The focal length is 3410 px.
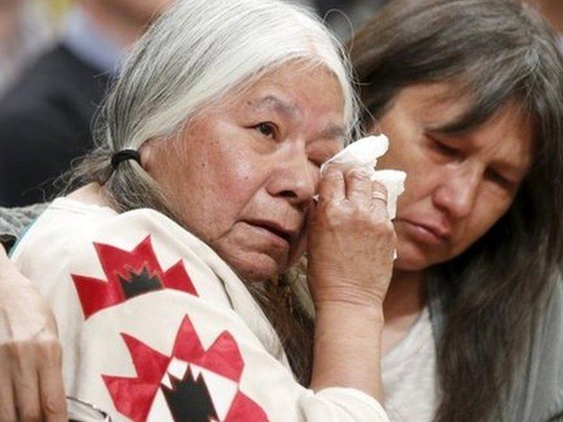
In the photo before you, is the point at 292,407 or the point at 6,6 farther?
the point at 6,6

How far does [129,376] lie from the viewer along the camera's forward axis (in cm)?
428

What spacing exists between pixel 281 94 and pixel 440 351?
1118 mm

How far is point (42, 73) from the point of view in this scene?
8.12m

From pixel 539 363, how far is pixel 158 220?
145cm

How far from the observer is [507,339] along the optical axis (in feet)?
19.1

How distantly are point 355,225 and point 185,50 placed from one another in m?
0.35

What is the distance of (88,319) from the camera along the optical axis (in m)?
4.35

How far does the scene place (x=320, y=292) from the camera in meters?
4.82

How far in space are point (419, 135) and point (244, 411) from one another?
1.49 metres

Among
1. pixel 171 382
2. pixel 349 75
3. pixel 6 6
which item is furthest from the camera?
pixel 6 6

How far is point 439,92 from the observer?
5.72m

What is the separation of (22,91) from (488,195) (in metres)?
2.42

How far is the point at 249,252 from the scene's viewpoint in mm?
4784

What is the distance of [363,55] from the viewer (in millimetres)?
5893

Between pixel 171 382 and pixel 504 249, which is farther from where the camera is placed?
pixel 504 249

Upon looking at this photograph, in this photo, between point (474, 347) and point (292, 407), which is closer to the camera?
point (292, 407)

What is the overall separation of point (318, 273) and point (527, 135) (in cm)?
100

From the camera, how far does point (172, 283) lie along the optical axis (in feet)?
14.6

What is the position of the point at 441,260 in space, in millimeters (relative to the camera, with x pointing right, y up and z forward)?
(275, -86, 5861)

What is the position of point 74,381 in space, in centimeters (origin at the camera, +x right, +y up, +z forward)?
(-26, -22, 434)

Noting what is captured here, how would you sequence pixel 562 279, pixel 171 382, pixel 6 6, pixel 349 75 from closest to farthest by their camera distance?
pixel 171 382
pixel 349 75
pixel 562 279
pixel 6 6

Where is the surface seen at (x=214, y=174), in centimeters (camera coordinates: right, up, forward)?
(-9, 5, 473)
